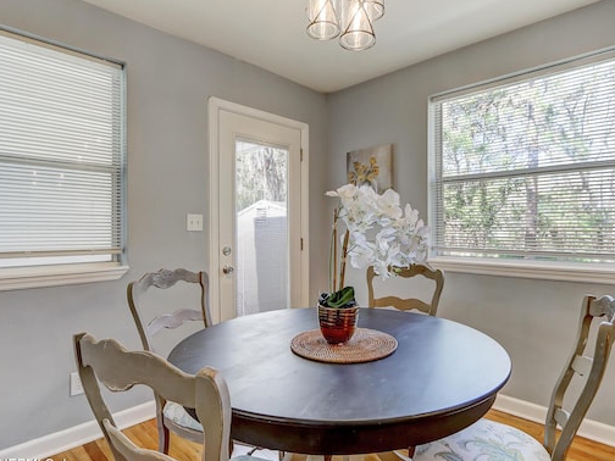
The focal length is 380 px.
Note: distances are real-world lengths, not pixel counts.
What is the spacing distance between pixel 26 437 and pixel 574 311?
117 inches

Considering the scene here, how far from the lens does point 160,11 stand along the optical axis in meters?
2.29

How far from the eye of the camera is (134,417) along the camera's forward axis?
2401 mm

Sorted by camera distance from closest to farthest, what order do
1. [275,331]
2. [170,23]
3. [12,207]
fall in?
[275,331] < [12,207] < [170,23]

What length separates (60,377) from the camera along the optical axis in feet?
7.09

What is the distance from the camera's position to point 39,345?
2.09 metres

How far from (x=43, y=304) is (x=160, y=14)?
1.74m

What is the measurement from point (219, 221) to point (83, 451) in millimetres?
1502

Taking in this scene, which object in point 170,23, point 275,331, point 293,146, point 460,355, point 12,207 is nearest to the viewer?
point 460,355

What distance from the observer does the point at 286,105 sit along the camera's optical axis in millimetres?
3223

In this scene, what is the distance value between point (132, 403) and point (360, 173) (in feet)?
7.52

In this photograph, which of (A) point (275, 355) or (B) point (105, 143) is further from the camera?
(B) point (105, 143)

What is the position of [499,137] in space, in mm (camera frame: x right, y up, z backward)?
(1281, 620, -2431)

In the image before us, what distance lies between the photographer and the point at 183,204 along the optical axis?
8.59 feet

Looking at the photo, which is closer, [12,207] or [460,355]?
[460,355]

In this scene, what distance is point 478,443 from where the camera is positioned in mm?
1234

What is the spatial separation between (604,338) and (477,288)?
165 centimetres

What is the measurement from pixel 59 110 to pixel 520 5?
8.60ft

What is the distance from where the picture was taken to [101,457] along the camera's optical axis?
206 centimetres

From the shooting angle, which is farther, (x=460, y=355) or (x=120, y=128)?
(x=120, y=128)

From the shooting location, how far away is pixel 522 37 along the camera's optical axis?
2281 mm

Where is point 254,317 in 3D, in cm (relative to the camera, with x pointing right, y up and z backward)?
(-23, -39, -175)

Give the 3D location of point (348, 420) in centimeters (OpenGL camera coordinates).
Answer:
(9, -42, -83)
